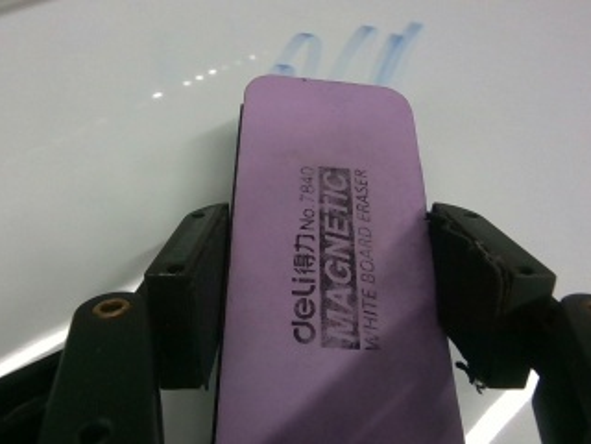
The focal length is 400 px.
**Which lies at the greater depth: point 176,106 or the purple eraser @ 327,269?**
point 176,106

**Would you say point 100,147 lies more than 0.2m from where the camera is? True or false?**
False

